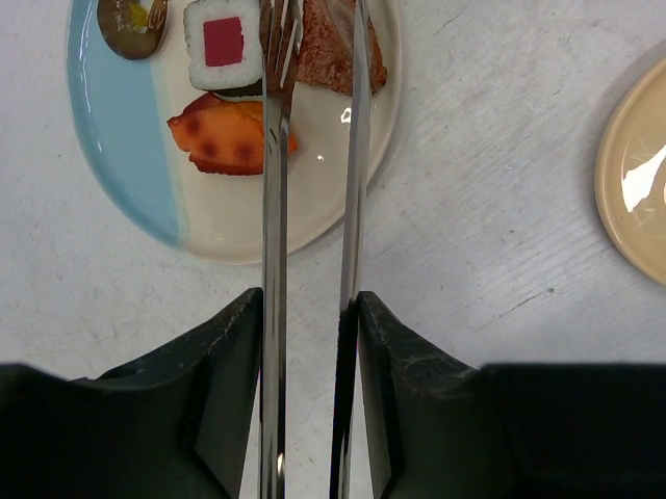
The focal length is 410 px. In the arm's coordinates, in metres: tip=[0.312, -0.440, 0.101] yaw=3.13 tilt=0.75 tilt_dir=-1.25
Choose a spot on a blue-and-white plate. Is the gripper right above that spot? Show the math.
Blue-and-white plate: pixel (125, 156)
Going straight down, the gripper lands at: (362, 256)
Offset right in the image ≈ -0.154 m
Offset up in the image ≈ 0.057 m
Image right, in the arm's axes = (cos(yaw), sin(yaw)) = (cos(3.13), sin(3.13)) = (-1.000, 0.012)
Image up, in the arm's axes = (-sin(yaw), cos(yaw)) = (-0.012, -1.000)
Move = offset right * image right + offset up * image up = -0.154 * (-1.000, 0.012) + 0.057 * (-0.012, -1.000) = (0.153, -0.059) m
Target = tip + move = (0.312, -0.440) + (0.153, -0.059) = (0.465, -0.499) m
Length of the move = sqrt(0.153^2 + (-0.059)^2) = 0.164 m
Lined up (within 0.02 m)? 0.164 >= 0.02, so no
